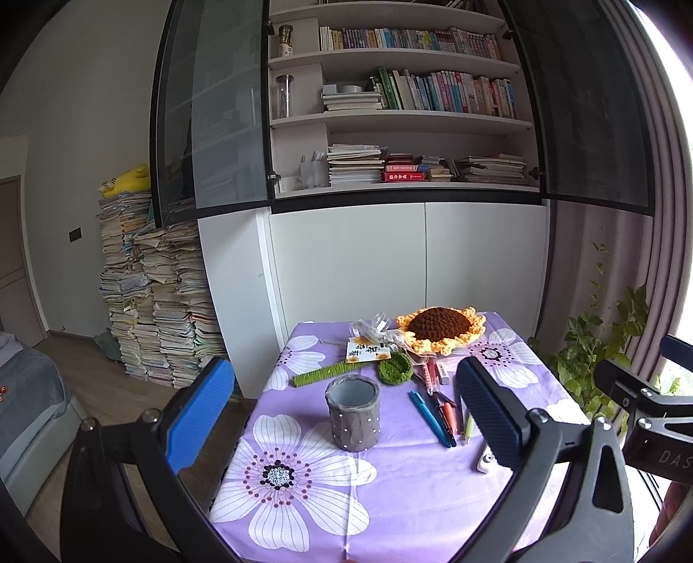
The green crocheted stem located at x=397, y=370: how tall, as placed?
about 3.6 centimeters
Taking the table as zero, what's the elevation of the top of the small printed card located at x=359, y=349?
about 3.5 centimeters
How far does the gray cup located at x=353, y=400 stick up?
about 9.8 centimeters
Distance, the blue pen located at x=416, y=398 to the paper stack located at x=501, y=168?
about 95.6 centimeters
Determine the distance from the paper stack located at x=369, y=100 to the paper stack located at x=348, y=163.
about 25.1 centimeters
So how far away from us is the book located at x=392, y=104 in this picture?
about 85.2 centimeters
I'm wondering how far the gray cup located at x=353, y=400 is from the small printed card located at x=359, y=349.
about 20.2 centimeters
